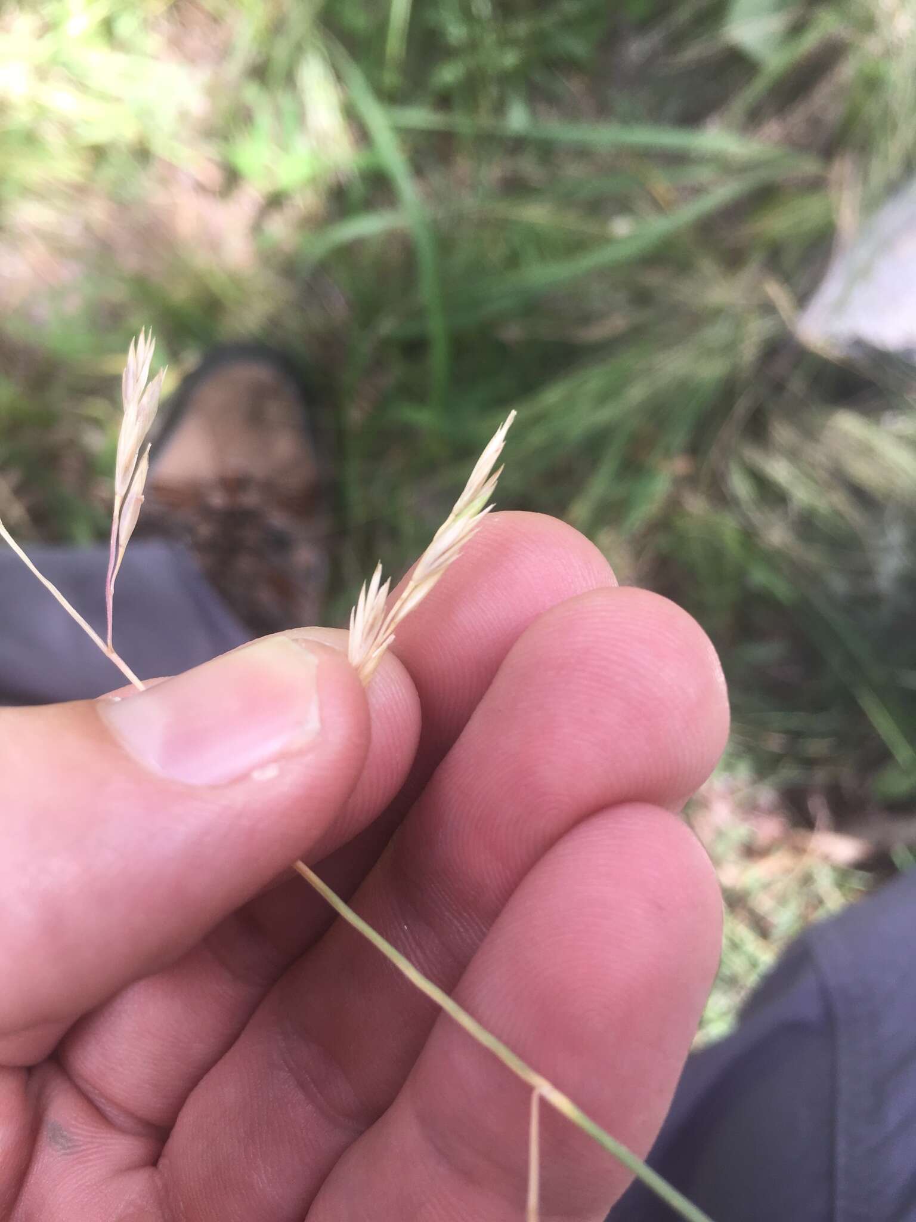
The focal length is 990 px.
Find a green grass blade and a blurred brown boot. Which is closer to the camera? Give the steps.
Green grass blade: pixel (597, 136), depth ~ 50.1 cm
Blurred brown boot: pixel (243, 488), depth ~ 62.4 cm
Depths: 50.1 < 62.4
Closer: green grass blade
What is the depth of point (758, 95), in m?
0.55
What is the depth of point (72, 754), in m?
0.21
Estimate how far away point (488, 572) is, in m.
0.28
